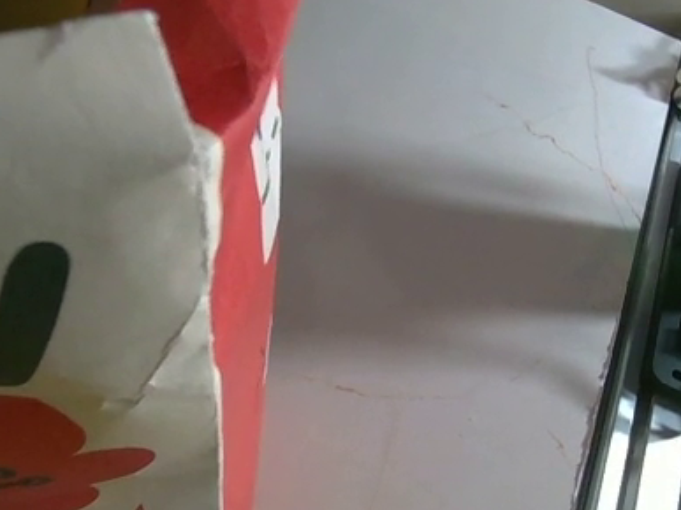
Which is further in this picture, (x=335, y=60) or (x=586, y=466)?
(x=335, y=60)

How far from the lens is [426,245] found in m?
0.388

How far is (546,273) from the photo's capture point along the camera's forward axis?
1.284ft

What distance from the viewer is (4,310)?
0.064m

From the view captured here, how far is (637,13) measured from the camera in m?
0.631

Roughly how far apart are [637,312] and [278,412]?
0.215 m

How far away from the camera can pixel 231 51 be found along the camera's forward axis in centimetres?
7.7

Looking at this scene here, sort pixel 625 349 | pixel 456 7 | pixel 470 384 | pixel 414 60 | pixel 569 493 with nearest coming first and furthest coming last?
1. pixel 569 493
2. pixel 470 384
3. pixel 625 349
4. pixel 414 60
5. pixel 456 7

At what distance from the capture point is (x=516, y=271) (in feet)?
1.271

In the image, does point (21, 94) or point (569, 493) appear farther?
point (569, 493)

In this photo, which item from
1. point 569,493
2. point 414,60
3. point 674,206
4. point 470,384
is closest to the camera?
point 569,493

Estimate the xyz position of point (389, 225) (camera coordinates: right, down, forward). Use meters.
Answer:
(0.028, -0.016, 0.392)

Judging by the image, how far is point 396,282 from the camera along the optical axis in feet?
1.209

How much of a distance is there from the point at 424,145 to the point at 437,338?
14.2 centimetres

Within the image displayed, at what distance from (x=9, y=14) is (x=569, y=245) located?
1.108ft

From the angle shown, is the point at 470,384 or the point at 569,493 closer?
the point at 569,493

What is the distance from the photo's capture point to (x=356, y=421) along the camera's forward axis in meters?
0.315

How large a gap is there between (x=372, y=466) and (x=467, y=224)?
0.163 m

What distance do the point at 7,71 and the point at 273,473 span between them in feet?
0.860

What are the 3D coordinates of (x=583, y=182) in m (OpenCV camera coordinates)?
(0.157, -0.047, 0.445)

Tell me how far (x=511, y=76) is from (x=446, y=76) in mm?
51

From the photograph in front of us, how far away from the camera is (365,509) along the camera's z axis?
291 mm

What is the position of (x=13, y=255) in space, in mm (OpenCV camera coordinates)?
(-29, 0, 63)
